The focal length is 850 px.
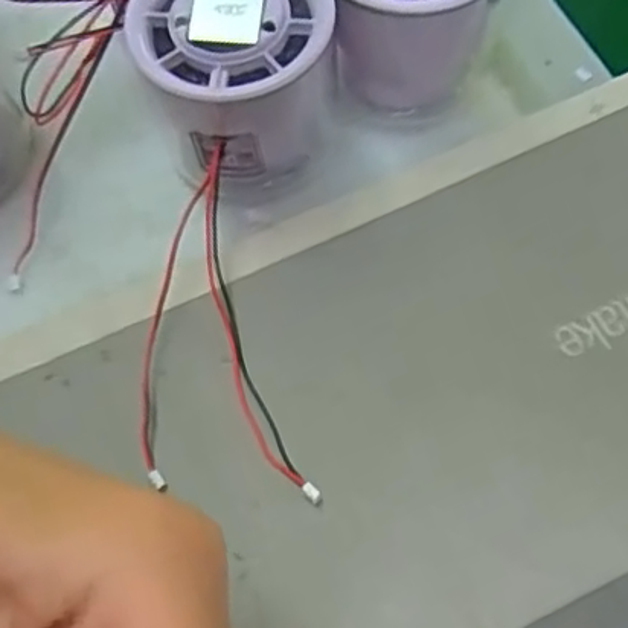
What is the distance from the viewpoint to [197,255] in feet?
0.875

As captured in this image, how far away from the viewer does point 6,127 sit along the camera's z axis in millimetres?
293

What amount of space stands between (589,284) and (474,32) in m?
0.093

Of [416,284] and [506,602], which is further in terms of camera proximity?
[416,284]

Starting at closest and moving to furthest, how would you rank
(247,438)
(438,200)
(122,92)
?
(247,438), (438,200), (122,92)

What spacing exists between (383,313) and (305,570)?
0.258ft

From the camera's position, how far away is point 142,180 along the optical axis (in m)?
0.283

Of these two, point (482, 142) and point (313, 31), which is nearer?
point (313, 31)

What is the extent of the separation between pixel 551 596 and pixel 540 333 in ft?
0.247

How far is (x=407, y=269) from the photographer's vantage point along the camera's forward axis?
10.21 inches

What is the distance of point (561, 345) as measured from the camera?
0.809 ft

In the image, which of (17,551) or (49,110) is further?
(49,110)

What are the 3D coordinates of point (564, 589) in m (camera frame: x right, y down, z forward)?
(0.065, 0.072, 0.217)

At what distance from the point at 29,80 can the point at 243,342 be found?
111 millimetres

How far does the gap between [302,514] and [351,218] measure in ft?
0.310

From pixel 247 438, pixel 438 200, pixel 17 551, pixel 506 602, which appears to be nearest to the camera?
pixel 17 551

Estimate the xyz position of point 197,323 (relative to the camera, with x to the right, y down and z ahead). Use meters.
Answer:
(-0.035, 0.003, 0.258)

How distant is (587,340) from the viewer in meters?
0.246

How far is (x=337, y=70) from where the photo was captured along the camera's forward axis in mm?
279

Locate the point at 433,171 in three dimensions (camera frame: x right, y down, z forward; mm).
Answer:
(38, -45, 274)

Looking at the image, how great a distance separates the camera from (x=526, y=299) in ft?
0.832

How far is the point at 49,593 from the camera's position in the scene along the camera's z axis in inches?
4.30

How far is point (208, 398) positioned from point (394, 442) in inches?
2.16
